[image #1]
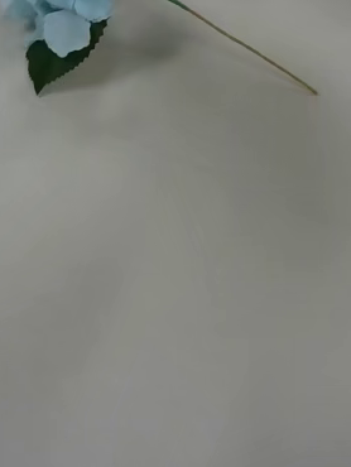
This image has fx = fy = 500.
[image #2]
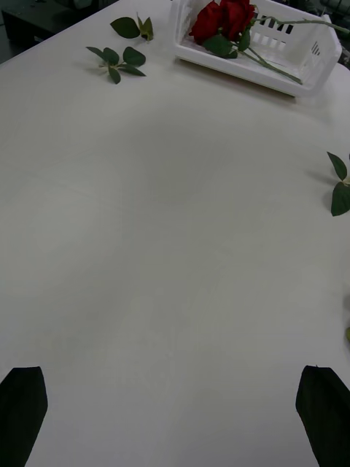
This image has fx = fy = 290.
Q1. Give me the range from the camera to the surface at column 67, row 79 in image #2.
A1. 52.9 cm.

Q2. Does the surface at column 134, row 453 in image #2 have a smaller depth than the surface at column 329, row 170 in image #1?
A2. Yes.

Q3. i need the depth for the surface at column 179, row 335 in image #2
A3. 29.4 cm.

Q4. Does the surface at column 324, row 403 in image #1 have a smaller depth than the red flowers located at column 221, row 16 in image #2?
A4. Yes.

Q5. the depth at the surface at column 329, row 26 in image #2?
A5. 65.8 cm.

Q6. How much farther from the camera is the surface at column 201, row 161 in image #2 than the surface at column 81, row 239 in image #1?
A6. 14.0 cm.

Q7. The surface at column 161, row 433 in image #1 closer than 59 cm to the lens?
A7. Yes.

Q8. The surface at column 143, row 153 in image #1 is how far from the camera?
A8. 37.0 cm.

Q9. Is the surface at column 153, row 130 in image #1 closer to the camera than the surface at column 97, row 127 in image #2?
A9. Yes.

